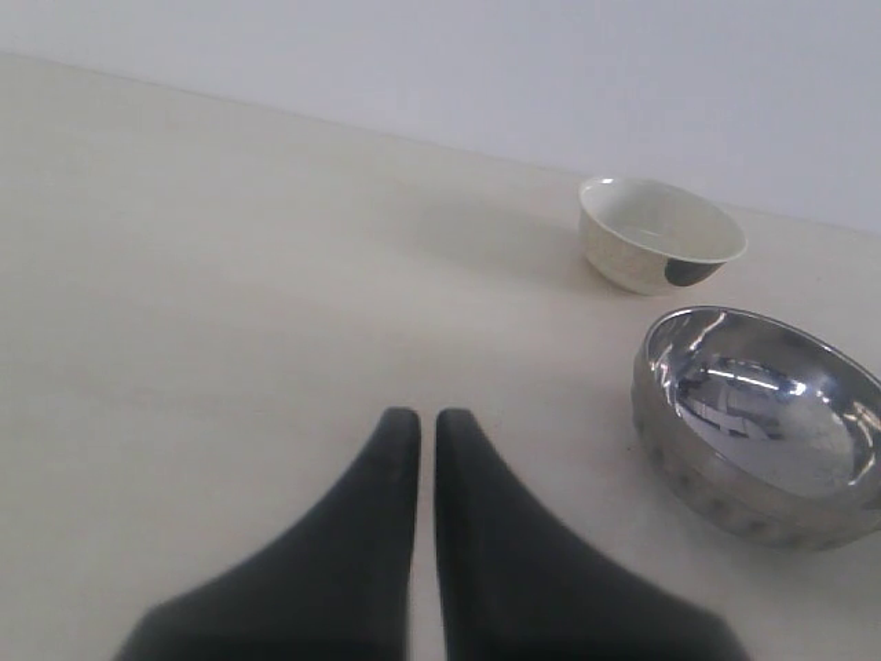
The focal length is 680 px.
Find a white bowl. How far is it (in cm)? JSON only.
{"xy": [661, 237], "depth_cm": 54.1}
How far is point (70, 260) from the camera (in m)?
0.421
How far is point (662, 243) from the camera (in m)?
0.539
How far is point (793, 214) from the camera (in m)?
0.675
